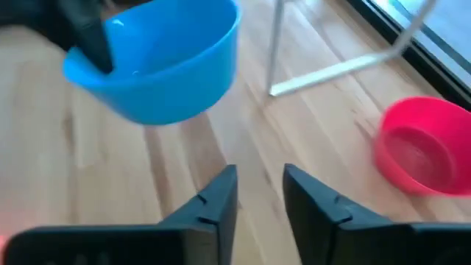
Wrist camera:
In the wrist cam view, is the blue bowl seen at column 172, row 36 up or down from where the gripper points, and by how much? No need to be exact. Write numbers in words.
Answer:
Up by six centimetres
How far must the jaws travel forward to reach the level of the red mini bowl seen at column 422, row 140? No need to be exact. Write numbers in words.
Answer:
Eighteen centimetres
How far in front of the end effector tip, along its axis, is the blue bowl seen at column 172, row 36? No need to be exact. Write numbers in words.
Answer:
Twelve centimetres
